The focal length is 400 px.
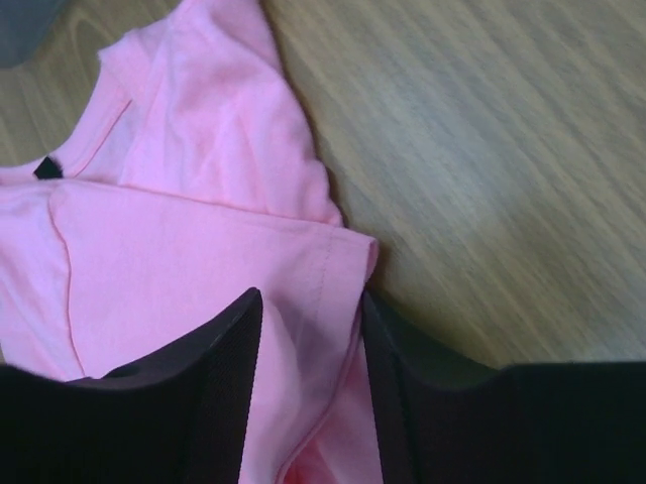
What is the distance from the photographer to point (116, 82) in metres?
0.198

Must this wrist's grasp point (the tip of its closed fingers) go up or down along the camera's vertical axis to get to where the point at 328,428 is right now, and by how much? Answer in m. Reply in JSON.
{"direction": "down", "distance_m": 0.053}

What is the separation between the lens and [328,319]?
0.496 ft

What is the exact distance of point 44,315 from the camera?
22.3 centimetres

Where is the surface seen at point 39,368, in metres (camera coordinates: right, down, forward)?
(-0.169, 0.073, 0.233)

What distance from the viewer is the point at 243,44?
0.155m

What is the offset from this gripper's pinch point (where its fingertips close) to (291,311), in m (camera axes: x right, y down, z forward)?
(-0.008, 0.007, 0.007)

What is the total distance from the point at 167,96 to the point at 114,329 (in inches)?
4.53

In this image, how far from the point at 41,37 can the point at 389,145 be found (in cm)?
22.7

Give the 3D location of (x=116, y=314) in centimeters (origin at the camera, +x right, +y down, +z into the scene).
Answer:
(-10.4, 3.4, 19.7)

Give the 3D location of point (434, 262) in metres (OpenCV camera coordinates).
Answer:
(0.039, 0.006, 0.144)

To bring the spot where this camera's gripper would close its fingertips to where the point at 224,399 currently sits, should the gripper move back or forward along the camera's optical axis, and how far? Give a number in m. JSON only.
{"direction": "back", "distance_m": 0.072}

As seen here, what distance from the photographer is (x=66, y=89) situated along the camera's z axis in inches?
9.04

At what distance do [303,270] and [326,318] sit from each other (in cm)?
2.0

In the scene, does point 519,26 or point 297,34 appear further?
point 297,34

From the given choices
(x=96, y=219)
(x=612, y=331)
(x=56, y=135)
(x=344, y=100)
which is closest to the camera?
(x=612, y=331)

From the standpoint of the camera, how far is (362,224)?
0.155m

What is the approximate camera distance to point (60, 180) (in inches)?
8.53

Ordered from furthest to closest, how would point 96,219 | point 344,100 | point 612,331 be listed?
point 96,219 > point 344,100 > point 612,331

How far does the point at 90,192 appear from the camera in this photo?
0.662 feet

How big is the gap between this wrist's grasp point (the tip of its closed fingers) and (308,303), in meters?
0.005

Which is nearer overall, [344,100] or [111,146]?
[344,100]

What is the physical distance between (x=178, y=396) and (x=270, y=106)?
12.4 cm

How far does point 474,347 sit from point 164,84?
167 millimetres

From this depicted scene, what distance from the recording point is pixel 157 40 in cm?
17.3

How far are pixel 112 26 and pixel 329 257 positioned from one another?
180mm

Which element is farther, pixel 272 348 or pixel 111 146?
pixel 111 146
